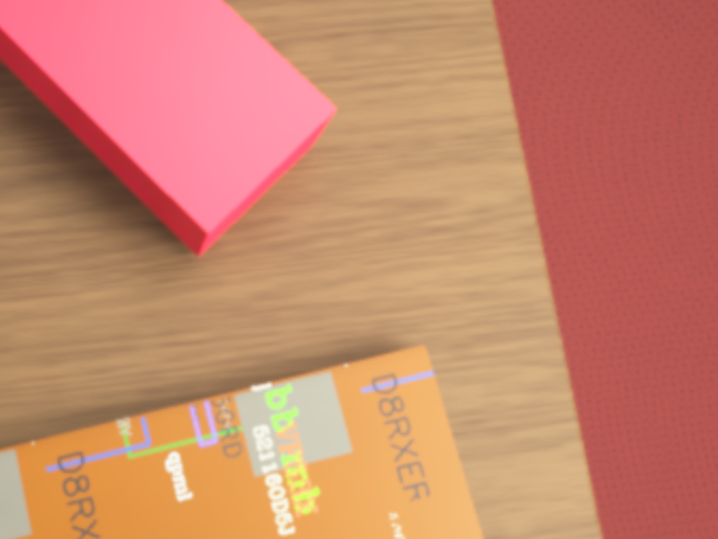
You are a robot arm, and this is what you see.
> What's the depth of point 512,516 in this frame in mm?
347mm.
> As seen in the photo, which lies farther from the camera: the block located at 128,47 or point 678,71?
Point 678,71.
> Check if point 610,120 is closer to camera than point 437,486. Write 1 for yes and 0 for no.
0
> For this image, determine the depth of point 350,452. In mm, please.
324mm.
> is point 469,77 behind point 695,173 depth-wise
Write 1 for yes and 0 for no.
0
